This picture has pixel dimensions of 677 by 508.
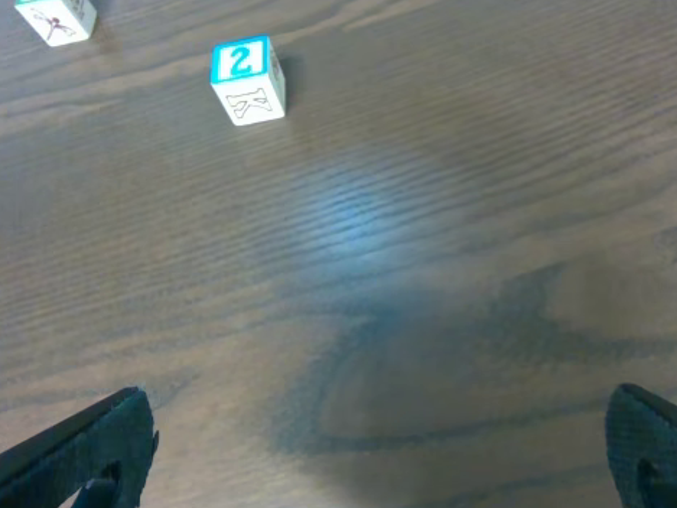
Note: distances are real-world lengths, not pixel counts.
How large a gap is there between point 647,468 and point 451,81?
210 mm

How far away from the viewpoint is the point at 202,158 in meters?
0.253

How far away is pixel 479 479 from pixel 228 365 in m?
0.107

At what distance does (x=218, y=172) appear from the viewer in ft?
0.807

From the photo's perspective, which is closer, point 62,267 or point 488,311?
point 488,311

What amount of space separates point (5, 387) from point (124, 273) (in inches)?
2.71

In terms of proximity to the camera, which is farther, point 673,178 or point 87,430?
point 673,178

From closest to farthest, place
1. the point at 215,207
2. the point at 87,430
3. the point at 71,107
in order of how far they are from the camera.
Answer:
the point at 87,430 → the point at 215,207 → the point at 71,107

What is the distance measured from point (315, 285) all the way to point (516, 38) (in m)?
0.174

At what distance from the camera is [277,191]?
0.233m

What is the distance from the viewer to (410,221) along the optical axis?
211 mm

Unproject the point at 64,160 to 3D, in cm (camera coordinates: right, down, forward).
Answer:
(-15.3, -5.2, 27.3)

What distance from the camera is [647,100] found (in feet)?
0.699

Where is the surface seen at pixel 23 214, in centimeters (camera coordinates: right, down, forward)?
(-16.7, -2.1, 26.0)

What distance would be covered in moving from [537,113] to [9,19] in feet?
1.222

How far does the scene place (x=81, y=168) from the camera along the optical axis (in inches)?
10.53

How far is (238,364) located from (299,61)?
175 mm

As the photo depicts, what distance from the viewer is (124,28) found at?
1.049ft

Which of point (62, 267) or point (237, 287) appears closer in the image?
point (237, 287)

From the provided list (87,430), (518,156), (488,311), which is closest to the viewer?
(87,430)

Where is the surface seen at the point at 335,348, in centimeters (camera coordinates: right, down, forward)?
(-0.1, 3.9, 19.2)

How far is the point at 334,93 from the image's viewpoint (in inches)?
10.02

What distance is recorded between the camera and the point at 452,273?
0.196 m
